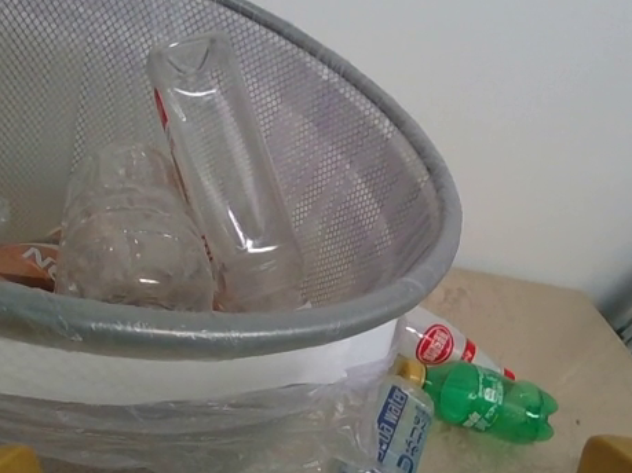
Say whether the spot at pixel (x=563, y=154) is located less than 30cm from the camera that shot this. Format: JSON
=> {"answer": false}
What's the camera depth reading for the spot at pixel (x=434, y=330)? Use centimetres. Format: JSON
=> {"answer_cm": 54.5}
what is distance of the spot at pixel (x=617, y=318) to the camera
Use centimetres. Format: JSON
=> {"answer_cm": 89.4}
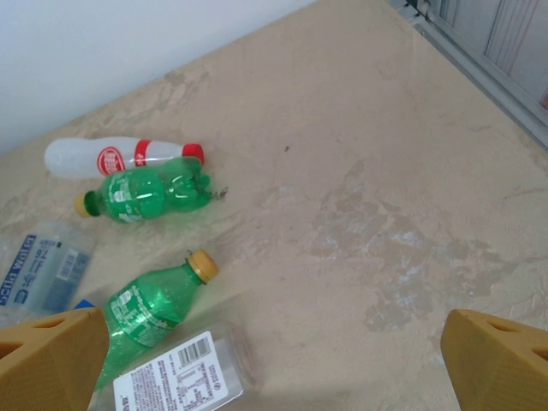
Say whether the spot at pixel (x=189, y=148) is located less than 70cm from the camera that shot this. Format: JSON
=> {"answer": true}
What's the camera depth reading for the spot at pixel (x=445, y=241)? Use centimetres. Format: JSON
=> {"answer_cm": 29.9}
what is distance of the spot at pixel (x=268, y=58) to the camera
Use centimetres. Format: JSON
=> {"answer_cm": 49.0}
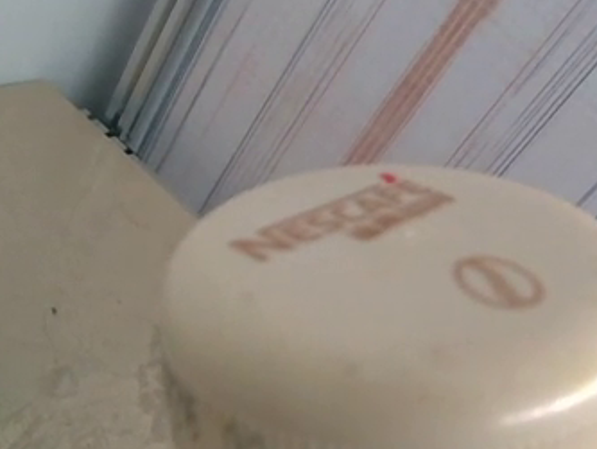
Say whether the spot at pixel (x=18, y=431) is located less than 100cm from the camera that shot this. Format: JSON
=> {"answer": true}
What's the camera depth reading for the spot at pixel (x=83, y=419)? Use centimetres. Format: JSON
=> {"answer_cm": 51.6}
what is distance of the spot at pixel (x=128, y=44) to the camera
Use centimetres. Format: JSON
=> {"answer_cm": 82.3}
